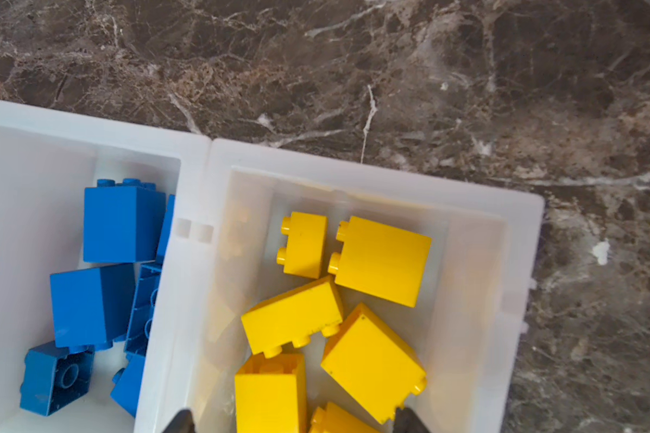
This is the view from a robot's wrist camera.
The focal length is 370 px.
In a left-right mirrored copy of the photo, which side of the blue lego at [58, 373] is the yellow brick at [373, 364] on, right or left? left
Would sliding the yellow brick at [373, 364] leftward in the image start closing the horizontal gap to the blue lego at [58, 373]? yes
